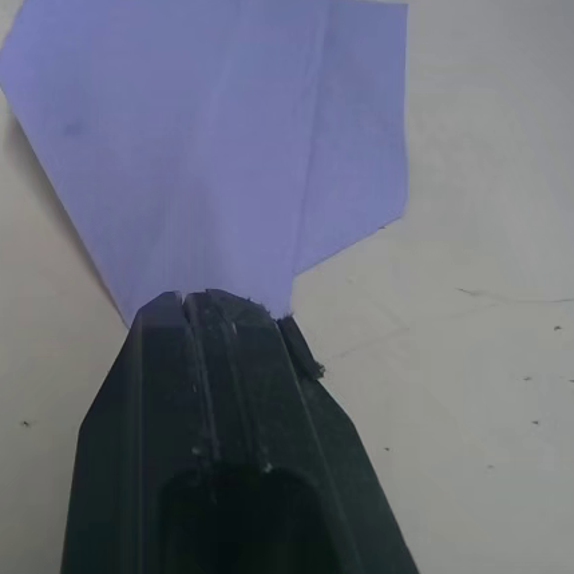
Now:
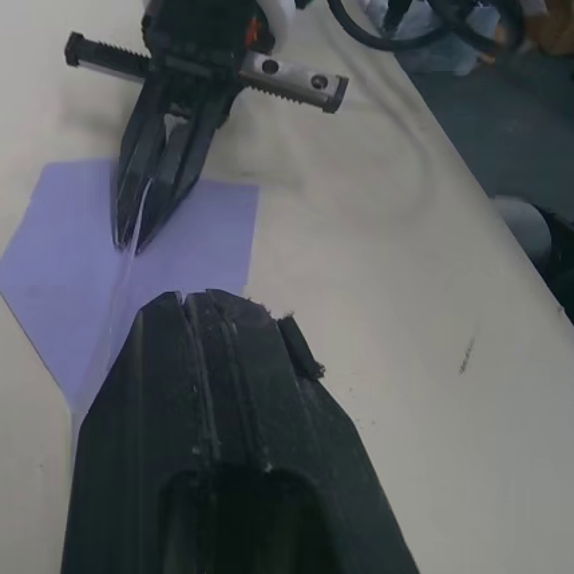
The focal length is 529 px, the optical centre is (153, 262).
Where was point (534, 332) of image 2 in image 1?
out of view
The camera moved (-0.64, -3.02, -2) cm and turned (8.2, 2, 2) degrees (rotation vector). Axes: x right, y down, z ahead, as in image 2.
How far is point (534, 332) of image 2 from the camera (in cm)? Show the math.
Match in image 1: out of view, so can't triangulate
Estimated depth ≈ 20.1 cm
